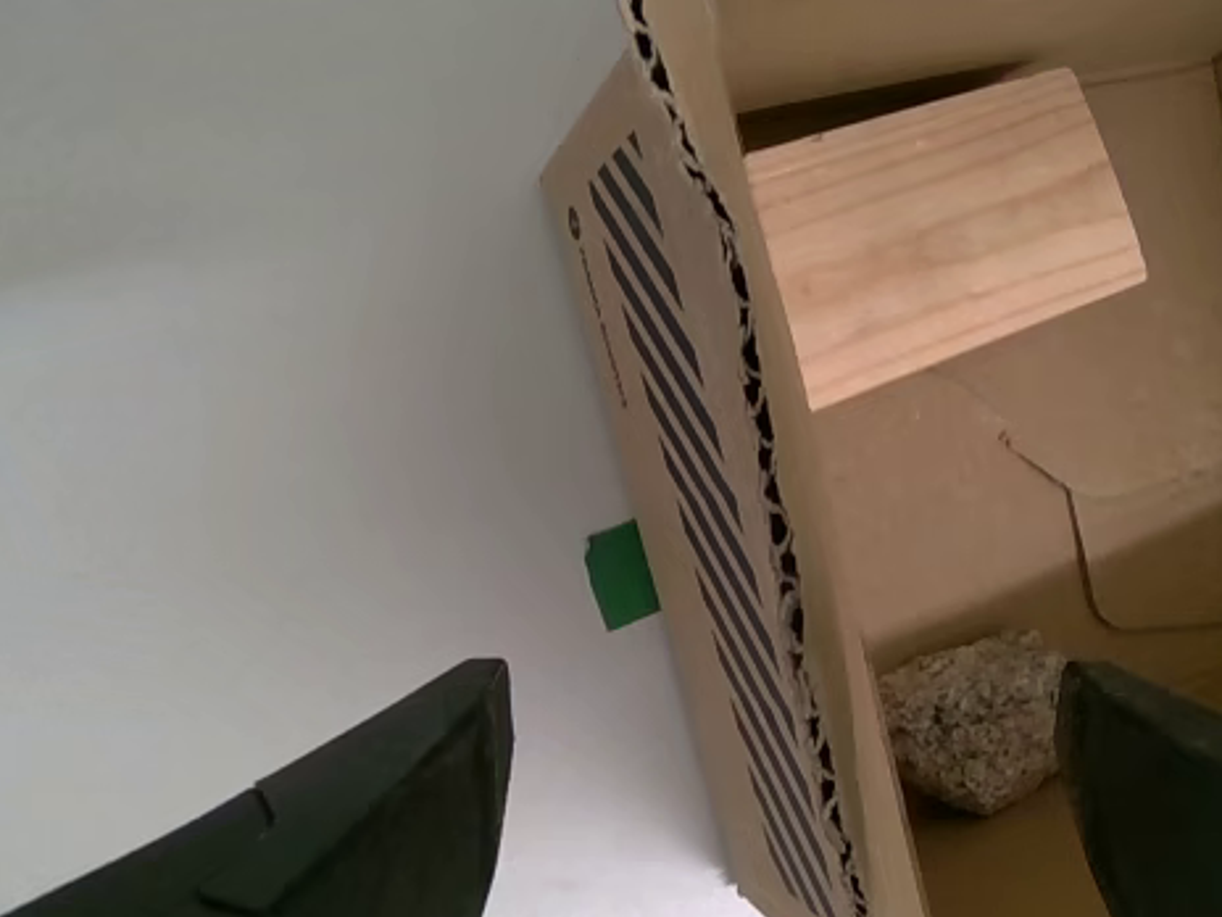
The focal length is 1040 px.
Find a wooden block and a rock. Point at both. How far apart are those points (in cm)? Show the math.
Wooden block: pixel (936, 227), depth ~ 25.1 cm
Rock: pixel (970, 710), depth ~ 27.7 cm
Difference across the image ~ 12.3 cm
Depth difference = 27.7 - 25.1 = 2.6 cm
Distance = sqrt(difference across the image**2 + depth difference**2) = sqrt(12.3**2 + 2.6**2) = 12.6 cm
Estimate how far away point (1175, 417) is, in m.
0.328
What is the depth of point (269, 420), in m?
0.241
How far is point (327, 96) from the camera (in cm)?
24.3
